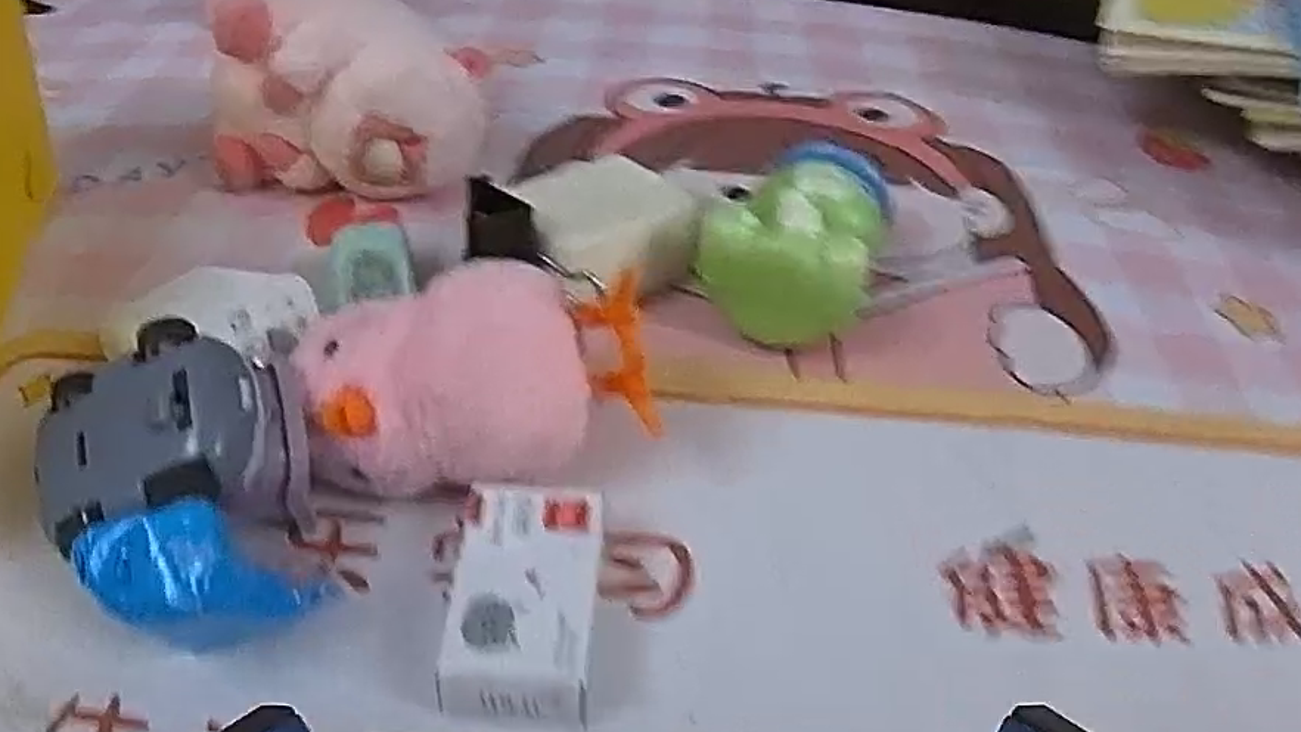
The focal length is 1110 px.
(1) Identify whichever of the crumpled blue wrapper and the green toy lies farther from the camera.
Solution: the green toy
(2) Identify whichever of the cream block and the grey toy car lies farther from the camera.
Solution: the cream block
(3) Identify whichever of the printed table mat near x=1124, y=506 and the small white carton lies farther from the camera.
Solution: the printed table mat
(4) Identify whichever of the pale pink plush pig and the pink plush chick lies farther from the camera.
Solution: the pale pink plush pig
